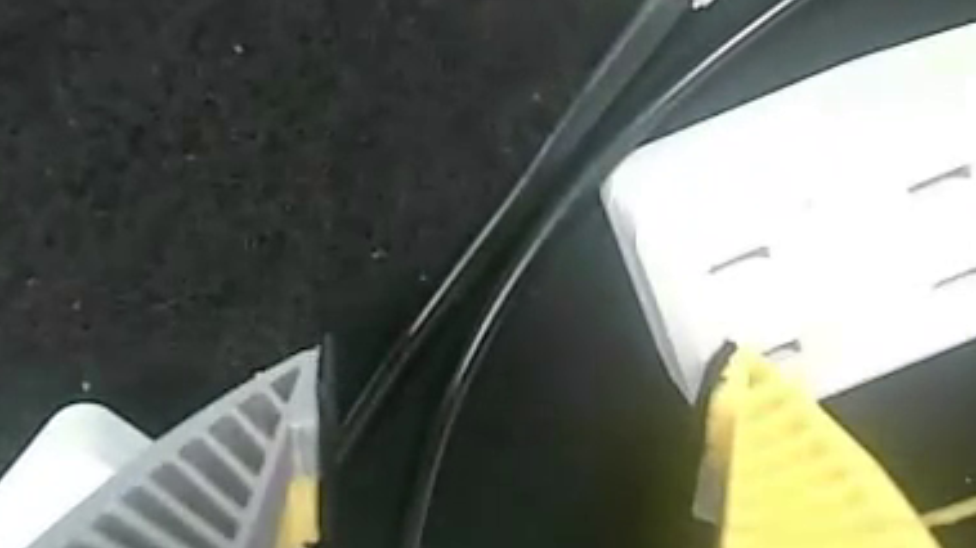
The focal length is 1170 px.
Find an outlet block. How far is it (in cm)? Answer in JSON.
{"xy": [871, 209], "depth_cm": 11.9}
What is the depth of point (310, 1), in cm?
12.3
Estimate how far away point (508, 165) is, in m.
0.130
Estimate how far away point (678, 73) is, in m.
0.128
